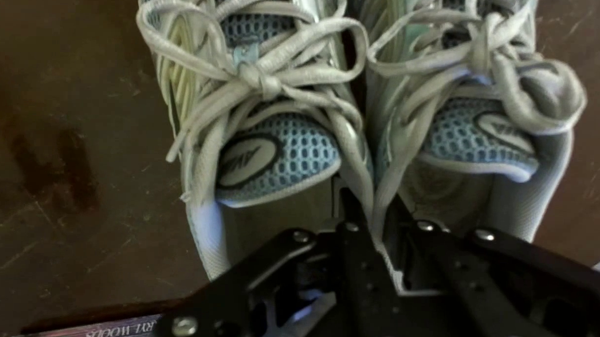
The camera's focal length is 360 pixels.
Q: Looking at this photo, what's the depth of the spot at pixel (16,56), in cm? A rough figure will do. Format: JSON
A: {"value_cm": 25}
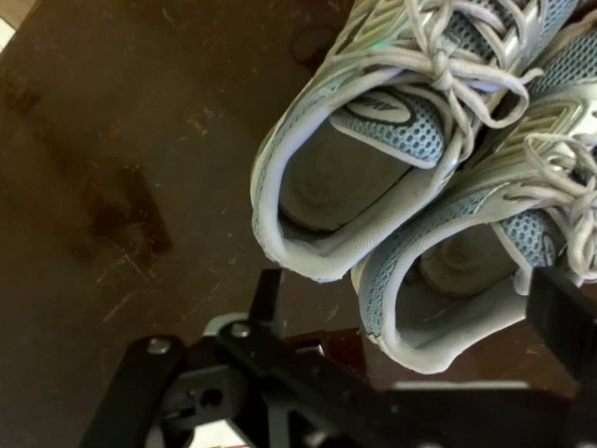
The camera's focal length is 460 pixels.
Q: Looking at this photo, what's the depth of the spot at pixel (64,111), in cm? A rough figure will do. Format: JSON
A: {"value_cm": 32}
